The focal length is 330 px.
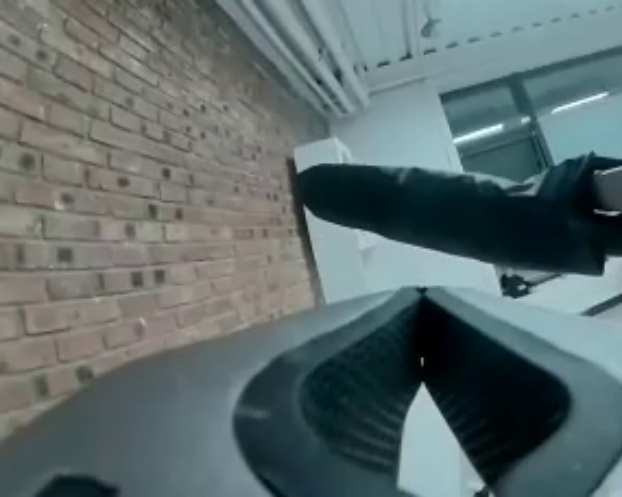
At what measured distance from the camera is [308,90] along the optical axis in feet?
8.292

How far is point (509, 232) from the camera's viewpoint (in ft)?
0.622

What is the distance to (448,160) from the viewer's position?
2.819 metres

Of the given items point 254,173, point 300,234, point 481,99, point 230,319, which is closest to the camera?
point 230,319

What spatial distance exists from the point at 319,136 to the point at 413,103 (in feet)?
3.388

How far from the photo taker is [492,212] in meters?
0.196

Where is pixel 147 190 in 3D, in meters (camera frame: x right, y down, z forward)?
(-0.470, -0.139, 0.953)

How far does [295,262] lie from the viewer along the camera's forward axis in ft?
5.969

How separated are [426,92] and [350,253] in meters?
2.052

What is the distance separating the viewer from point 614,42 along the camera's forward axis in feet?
7.060

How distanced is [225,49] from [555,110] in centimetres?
329.3

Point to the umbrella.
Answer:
[444,212]

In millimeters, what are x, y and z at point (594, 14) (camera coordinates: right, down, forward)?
(3014, -2376, 2043)

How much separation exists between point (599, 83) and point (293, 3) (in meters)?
3.495

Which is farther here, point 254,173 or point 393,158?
point 393,158

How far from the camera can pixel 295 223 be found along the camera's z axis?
192.9 centimetres

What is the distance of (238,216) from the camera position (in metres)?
1.399

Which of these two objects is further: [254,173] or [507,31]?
[507,31]
